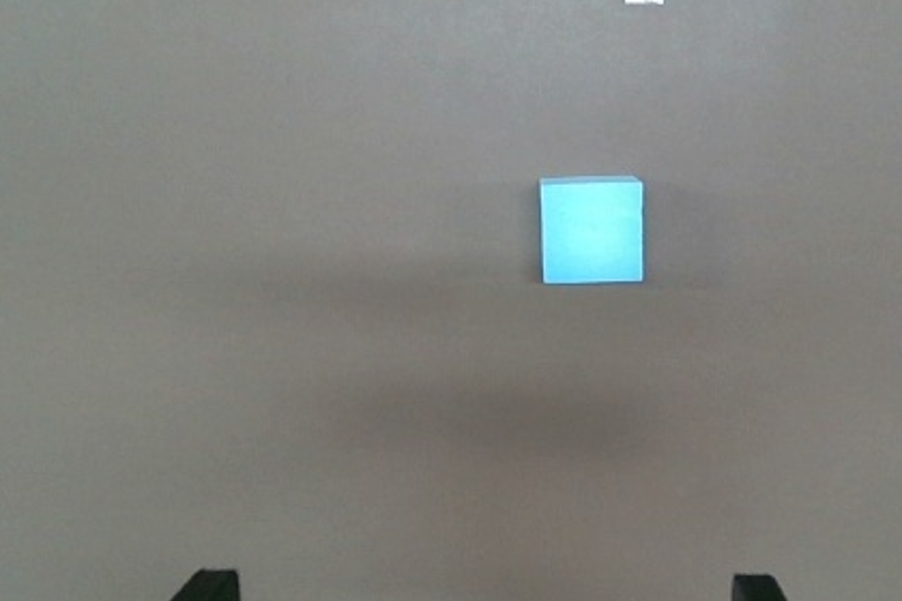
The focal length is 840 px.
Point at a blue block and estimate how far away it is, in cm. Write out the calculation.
Pixel: (593, 230)
Endpoints: (592, 177), (592, 284)
Size in pixels = 284 − 177 = 107 px
True size ≈ 6.5 cm
Distance from the camera = focal length × true size ÷ size in pixels = 840 × 6.5 ÷ 107 = 51.0 cm
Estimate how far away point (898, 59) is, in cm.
53.6
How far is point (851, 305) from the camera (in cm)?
56.9
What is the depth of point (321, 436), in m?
0.584
